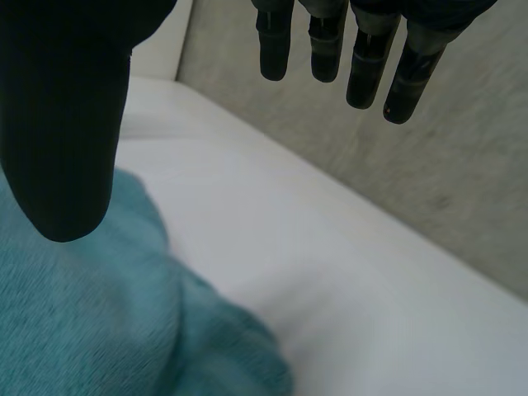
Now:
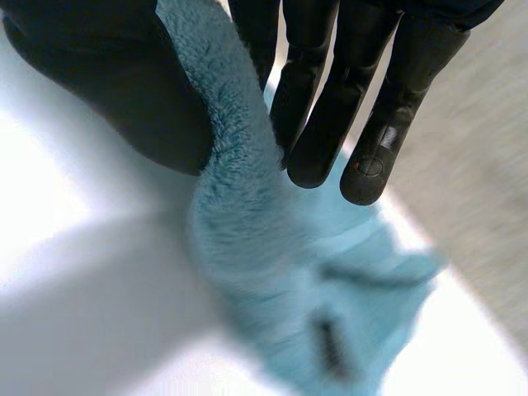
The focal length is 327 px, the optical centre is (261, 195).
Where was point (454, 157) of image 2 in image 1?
[500, 195]
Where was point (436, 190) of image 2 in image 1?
[495, 234]
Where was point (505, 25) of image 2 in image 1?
[493, 58]
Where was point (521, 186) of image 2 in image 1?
out of view
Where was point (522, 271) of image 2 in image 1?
out of view
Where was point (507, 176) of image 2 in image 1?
out of view
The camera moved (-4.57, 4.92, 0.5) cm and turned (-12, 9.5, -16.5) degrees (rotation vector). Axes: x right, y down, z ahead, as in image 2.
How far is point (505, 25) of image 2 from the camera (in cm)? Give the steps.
Match in image 1: (493, 58)
Lens distortion: small
Without the rotation = (493, 58) rotated by (12, -9.5, 16.5) degrees = (473, 57)
Disparity in x = 473 - 505 = -32 px
Pixels from centre = 473 - 261 = 212 px
Depth = (focal length * move right - pixels from centre * move ahead) / disparity = (327 * (-4.57) - 212 * 0.5) / (-32) = (-1494.39 - 106) / (-32) = -1600.39 / (-32) = 50.0 cm
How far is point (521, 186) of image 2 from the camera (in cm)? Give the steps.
Match in image 1: out of view, so can't triangulate
Depth ~ 52.3 cm
